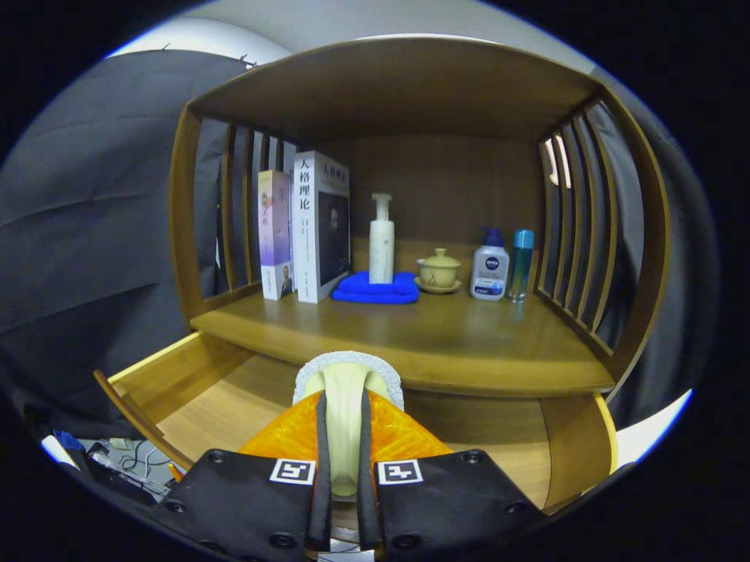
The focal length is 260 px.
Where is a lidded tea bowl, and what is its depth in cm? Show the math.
Position in the image: (439, 271)
Edge pixels: (417, 270), (459, 271)
Span in pixels = √((459 - 417)² + (271 - 270)²) = 42 px
Real span ≈ 7.2 cm
Distance from the camera = focal length × real span / span in pixels = 260 × 7.2 / 42 = 44.6 cm
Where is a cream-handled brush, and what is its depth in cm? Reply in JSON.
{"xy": [348, 390], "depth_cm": 13.1}
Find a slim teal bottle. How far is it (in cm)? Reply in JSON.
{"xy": [521, 264], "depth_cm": 35.7}
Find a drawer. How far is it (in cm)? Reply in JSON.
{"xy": [211, 390], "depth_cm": 30.6}
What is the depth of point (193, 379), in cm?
28.6
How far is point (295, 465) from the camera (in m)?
0.06
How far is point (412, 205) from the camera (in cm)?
48.3
